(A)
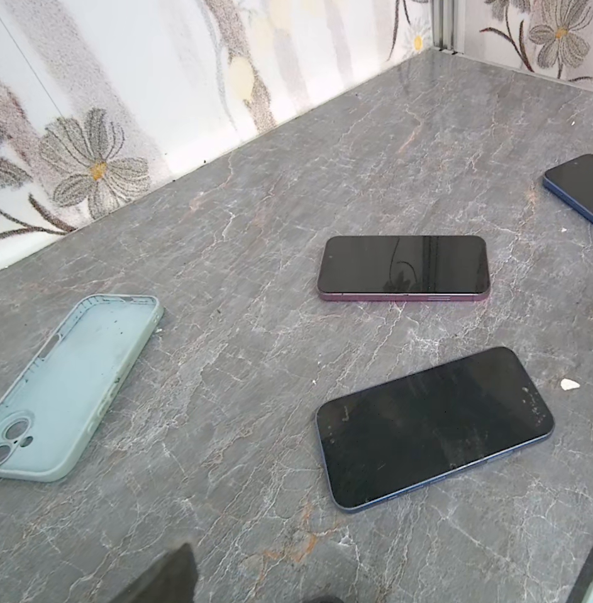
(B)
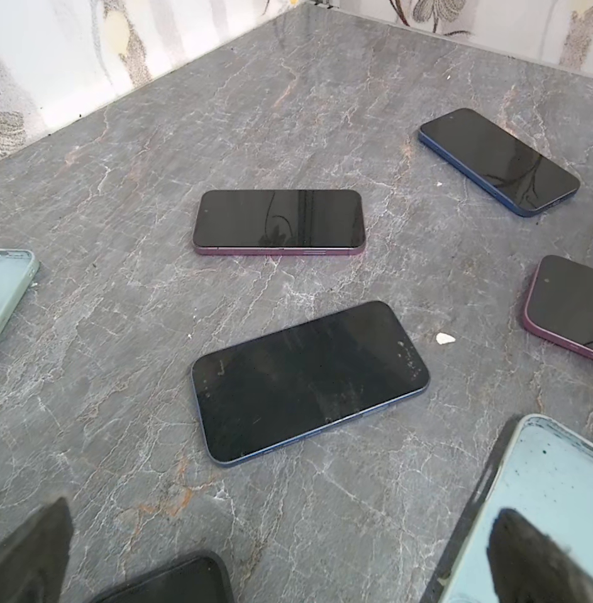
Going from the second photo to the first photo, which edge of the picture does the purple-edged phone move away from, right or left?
left

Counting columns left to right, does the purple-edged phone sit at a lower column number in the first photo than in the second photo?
no

